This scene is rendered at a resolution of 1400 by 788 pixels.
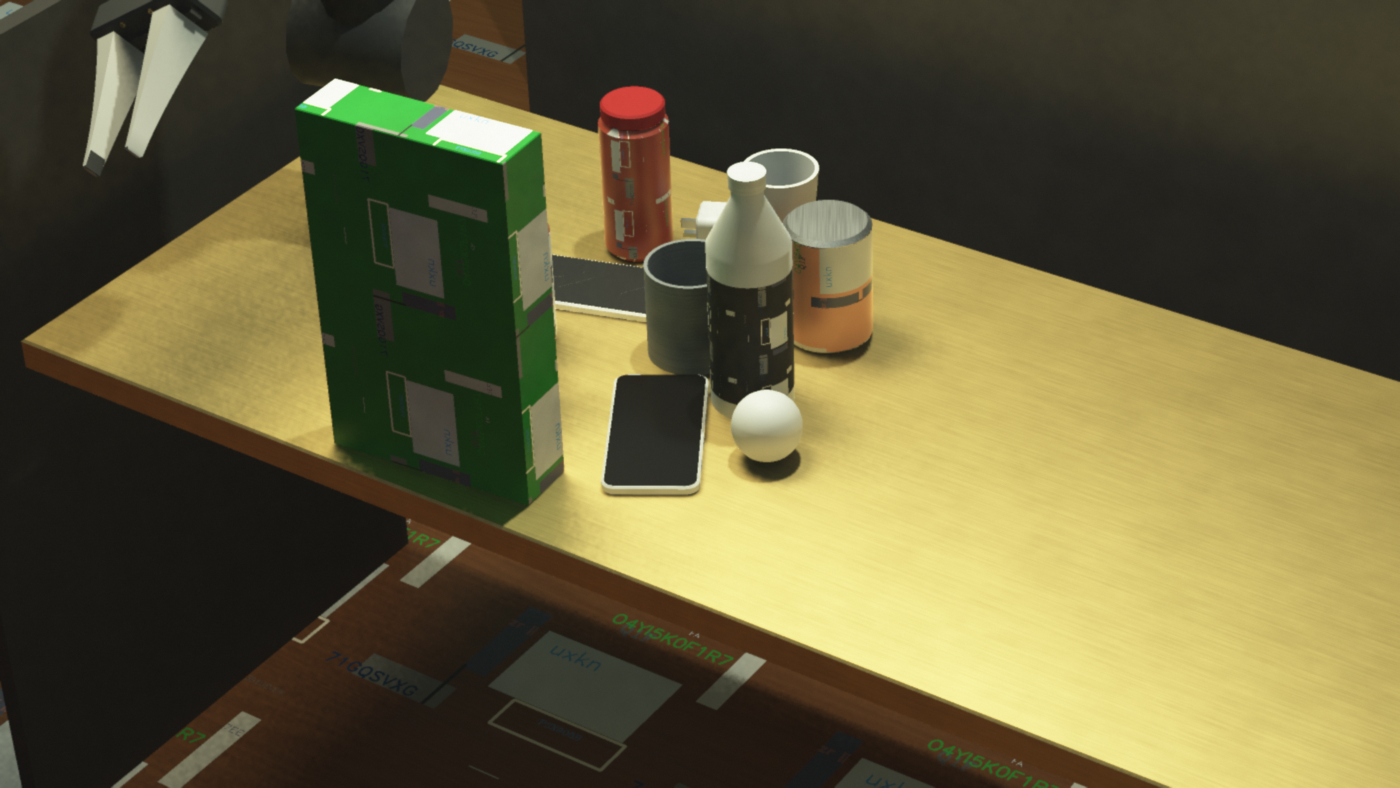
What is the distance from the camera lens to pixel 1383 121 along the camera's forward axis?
2653 mm

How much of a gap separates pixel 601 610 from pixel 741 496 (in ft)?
2.915

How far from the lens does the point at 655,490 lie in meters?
2.446

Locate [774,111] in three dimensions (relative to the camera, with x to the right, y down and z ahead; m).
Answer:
(0.072, -0.274, 3.041)

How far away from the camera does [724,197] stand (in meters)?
2.826

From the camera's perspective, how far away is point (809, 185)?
2.632m

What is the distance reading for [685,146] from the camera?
3.132 metres

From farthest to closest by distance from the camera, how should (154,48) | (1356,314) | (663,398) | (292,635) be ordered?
(292,635), (1356,314), (663,398), (154,48)

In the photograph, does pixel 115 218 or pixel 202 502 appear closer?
pixel 115 218

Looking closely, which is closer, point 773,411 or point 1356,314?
point 773,411

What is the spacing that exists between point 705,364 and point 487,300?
28.8 cm

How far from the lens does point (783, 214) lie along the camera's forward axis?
8.653 ft

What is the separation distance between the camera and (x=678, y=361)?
8.471 ft

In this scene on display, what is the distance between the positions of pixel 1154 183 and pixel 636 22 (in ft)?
1.868

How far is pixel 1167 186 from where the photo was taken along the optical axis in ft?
9.239

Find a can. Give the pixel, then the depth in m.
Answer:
(831, 276), 2.560 m

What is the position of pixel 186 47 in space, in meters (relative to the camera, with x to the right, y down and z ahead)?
(-0.391, -0.264, 2.387)

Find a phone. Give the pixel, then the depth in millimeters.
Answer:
[655, 435], 2503 millimeters

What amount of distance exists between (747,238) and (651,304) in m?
0.156
